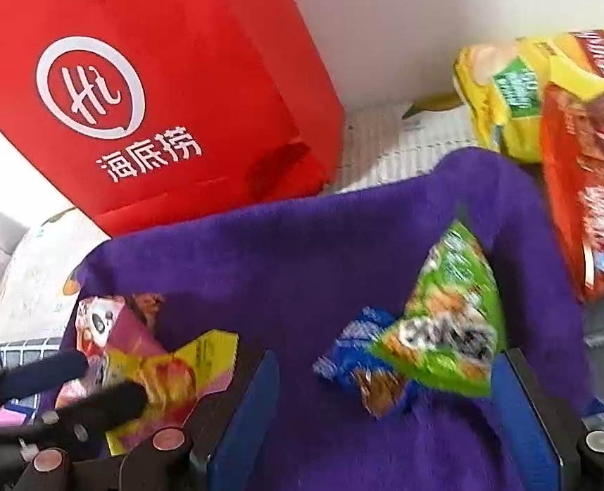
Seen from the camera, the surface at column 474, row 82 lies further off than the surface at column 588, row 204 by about eighty-eight millimetres.
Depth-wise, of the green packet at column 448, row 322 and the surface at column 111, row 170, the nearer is the green packet at column 448, row 322.
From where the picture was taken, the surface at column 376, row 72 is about three hundred fifty millimetres away.
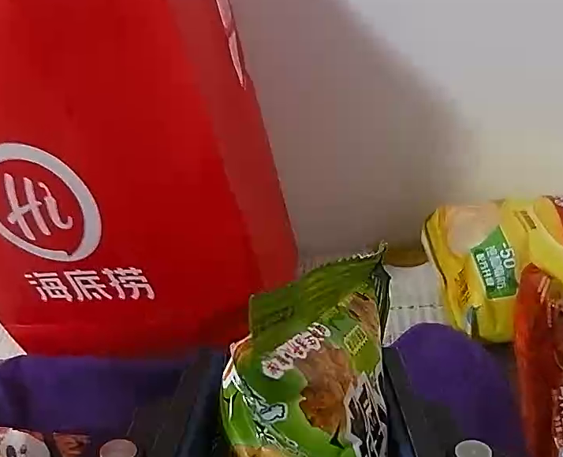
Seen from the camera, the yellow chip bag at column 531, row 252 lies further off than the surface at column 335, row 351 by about one hundred eighty millimetres.
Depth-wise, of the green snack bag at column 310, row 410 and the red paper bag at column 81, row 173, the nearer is the green snack bag.
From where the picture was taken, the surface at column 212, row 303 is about two hundred eighty-five millimetres away.
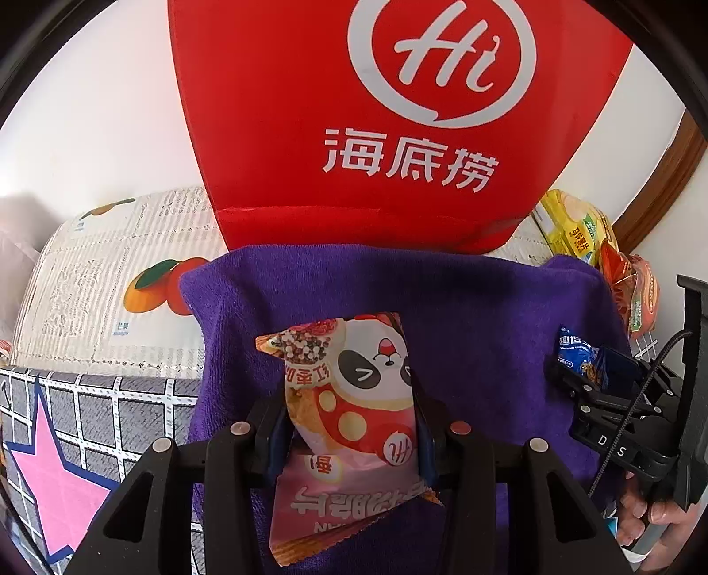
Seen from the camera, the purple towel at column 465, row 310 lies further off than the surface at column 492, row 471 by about one hundred twenty-three millimetres.
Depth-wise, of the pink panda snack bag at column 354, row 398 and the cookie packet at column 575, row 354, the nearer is the pink panda snack bag.
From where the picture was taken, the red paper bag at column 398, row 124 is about one hundred four millimetres away.
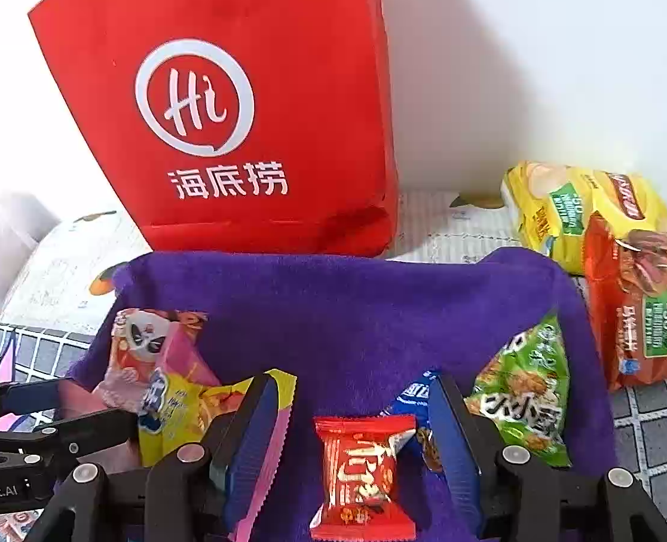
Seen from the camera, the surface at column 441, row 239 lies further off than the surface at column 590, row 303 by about one hundred seven millimetres.
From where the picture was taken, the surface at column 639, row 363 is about one hundred sixty-six millimetres away.
